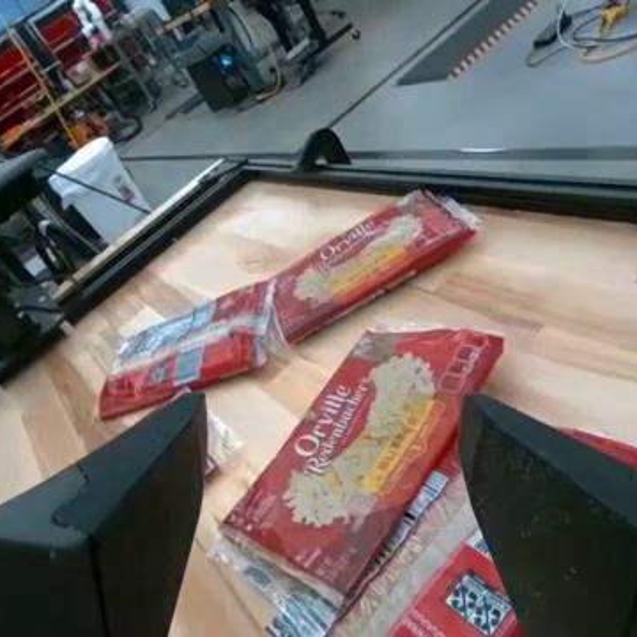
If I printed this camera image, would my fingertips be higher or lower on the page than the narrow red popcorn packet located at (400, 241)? lower
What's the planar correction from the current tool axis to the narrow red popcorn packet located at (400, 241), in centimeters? right 8.2 / down 4.6
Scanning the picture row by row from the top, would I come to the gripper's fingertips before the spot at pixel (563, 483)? yes
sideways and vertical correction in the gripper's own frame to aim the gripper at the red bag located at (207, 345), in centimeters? left 7.5 / down 13.5
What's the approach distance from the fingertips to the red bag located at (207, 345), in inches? 13.9
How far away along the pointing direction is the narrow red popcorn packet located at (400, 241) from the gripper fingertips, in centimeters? 35.6
